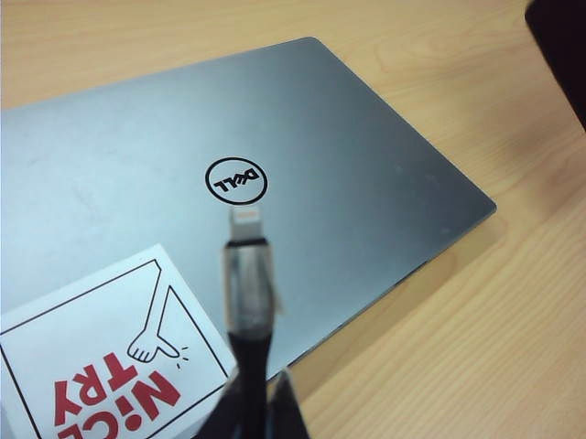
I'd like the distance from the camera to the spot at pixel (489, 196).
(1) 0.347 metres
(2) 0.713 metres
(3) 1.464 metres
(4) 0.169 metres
1
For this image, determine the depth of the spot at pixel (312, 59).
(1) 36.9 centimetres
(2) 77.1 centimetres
1
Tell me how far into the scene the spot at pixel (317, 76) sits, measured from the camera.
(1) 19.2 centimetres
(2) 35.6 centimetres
2
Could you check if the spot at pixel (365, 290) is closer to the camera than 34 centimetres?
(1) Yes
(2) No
1
